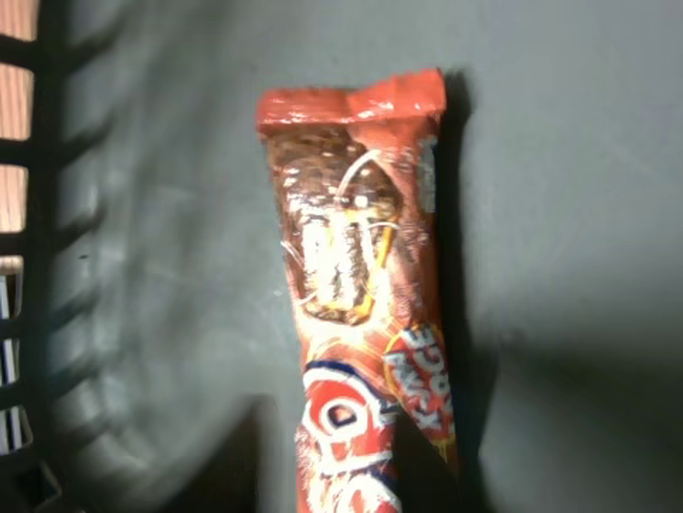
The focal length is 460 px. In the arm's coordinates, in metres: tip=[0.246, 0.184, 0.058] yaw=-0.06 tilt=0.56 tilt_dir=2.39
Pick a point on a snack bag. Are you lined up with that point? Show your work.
Snack bag: pixel (349, 140)
Going straight down, the gripper lands at: (350, 390)
Offset right in the image ≈ -0.007 m
Offset up in the image ≈ 0.061 m
Image right, in the arm's axes = (cos(yaw), sin(yaw)) = (cos(-0.06), sin(-0.06)) = (0.998, -0.060)
Image up, in the arm's axes = (-sin(yaw), cos(yaw)) = (0.060, 0.998)
Move = offset right × image right + offset up × image up = -0.007 × (0.998, -0.060) + 0.061 × (0.060, 0.998) = (-0.003, 0.061) m
Goal = tip + move = (0.246, 0.184) + (-0.003, 0.061) = (0.243, 0.245) m
Length of the move = √((-0.003)² + 0.061²) = 0.061 m
Lined up (within 0.02 m)? 0.061 ≥ 0.02, so no
